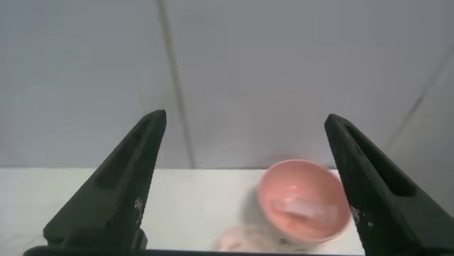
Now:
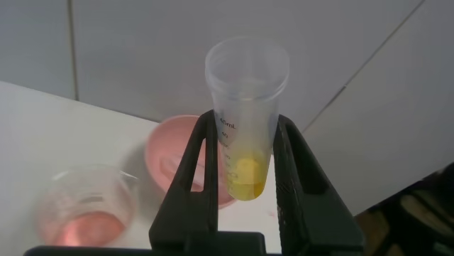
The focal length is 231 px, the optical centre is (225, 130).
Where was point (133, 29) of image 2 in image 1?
[224, 113]
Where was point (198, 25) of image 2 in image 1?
[271, 94]
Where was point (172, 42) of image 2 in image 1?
[253, 111]
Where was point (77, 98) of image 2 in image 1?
[193, 165]
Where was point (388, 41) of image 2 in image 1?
out of view
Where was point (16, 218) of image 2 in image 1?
out of view
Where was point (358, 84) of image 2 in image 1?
[438, 85]
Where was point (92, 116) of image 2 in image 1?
[208, 177]
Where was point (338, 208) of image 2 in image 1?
on the gripper
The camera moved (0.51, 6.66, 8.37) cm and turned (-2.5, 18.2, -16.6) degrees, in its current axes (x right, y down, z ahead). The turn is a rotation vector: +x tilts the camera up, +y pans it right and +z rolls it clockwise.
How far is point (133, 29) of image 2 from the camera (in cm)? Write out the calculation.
In image 1: (224, 113)
Lens distortion: small
With the camera's turn undone = (224, 113) rotated by (2.5, -18.2, 16.6) degrees = (156, 91)
Parallax in y = 91 - 29 = 62 px
Pixels from centre = 91 - 130 = -39 px
Depth = (focal length · move down - pixels from centre · move ahead) / parallax = (231 · 6.66 - (-39) · 8.37) / 62 = (1538.46 - (-326.43)) / 62 = 1864.89 / 62 = 30.1 cm
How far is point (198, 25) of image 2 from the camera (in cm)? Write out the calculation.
In image 1: (271, 94)
Lens distortion: small
With the camera's turn undone = (271, 94) rotated by (2.5, -18.2, 16.6) degrees = (208, 88)
Parallax in y = 88 - 25 = 63 px
Pixels from centre = 88 - 130 = -42 px
Depth = (focal length · move down - pixels from centre · move ahead) / parallax = (231 · 6.66 - (-42) · 8.37) / 63 = (1538.46 - (-351.54)) / 63 = 1890 / 63 = 30.0 cm
